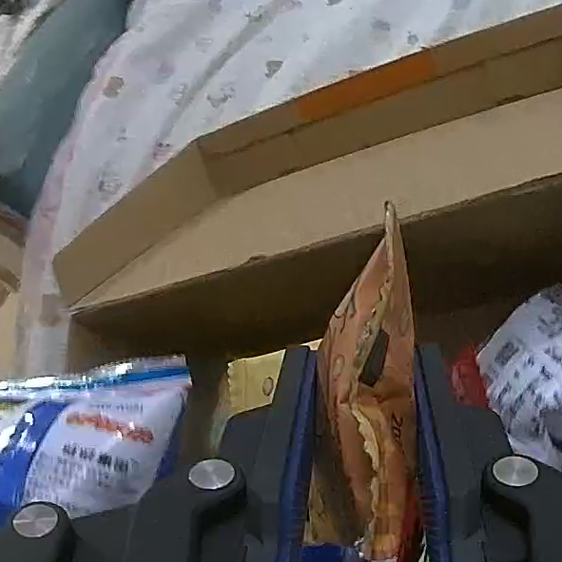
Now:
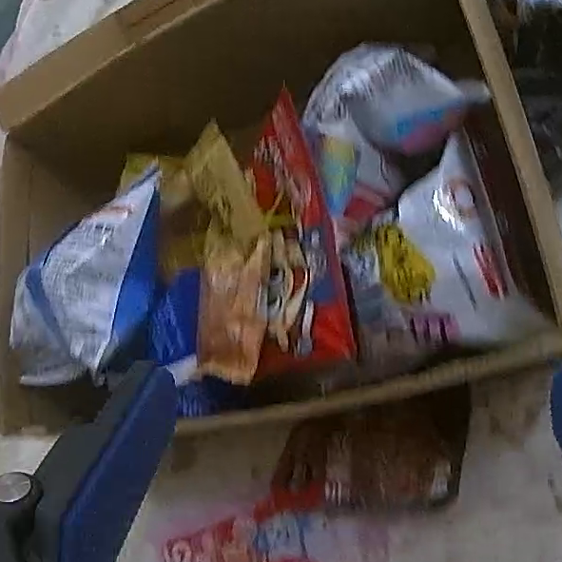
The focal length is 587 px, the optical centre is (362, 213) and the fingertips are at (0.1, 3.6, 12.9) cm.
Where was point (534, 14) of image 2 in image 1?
out of view
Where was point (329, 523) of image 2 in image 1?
out of view
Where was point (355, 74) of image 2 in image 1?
[554, 375]
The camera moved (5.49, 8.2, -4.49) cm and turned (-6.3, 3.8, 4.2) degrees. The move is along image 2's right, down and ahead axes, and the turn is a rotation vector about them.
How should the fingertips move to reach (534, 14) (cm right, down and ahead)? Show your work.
In image 1: out of view, so can't triangulate
Depth ≈ 26.3 cm
Right of the camera ≈ 8.3 cm
Down from the camera ≈ -9.6 cm
From the fingertips = (right, down, depth) - fingertips = (8.3, -9.6, 26.3) - (0.1, 3.6, 12.9) = (8.2, -13.2, 13.4) cm
Is that point where the fingertips would close? no
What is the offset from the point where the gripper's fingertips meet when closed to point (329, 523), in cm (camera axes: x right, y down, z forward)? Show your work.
In image 1: out of view, so can't triangulate
Depth ≈ 23.9 cm
Right of the camera ≈ -1.5 cm
Down from the camera ≈ 14.0 cm
From the fingertips = (right, down, depth) - fingertips = (-1.5, 14.0, 23.9) - (0.1, 3.6, 12.9) = (-1.6, 10.4, 11.0) cm
Is that point where the fingertips would close? no
